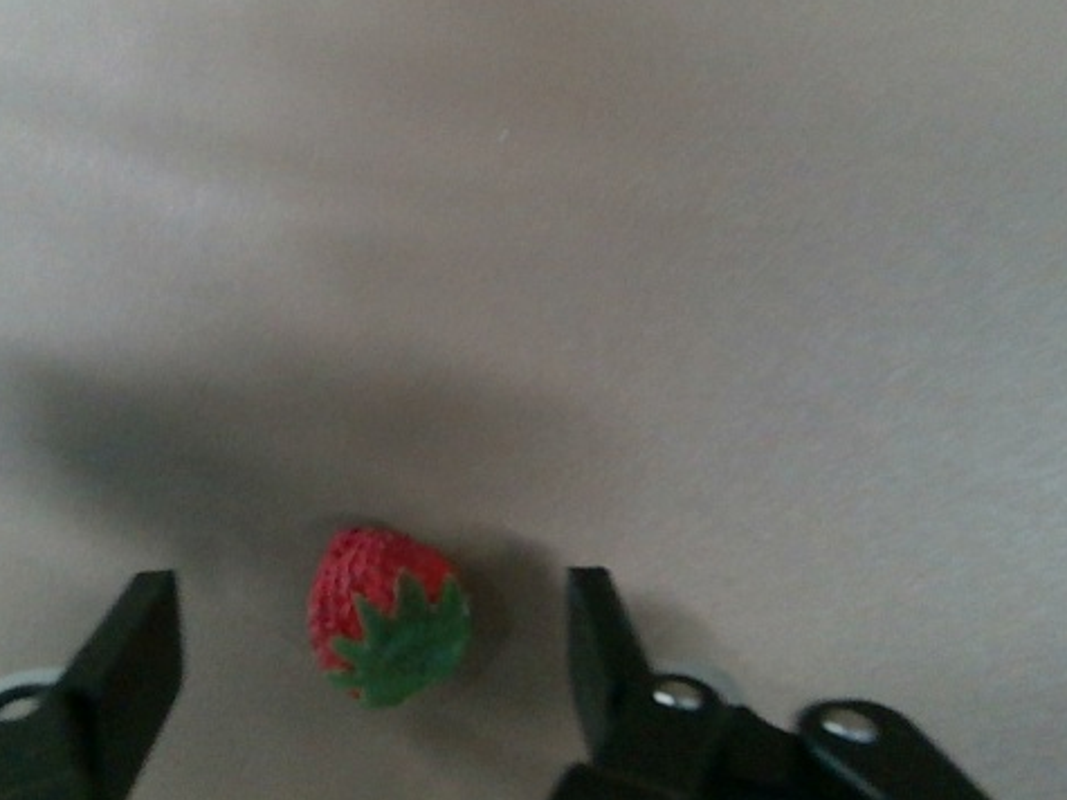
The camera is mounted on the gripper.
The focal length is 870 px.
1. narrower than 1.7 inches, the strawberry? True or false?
True.
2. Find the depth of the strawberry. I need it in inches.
About 6.6 inches.
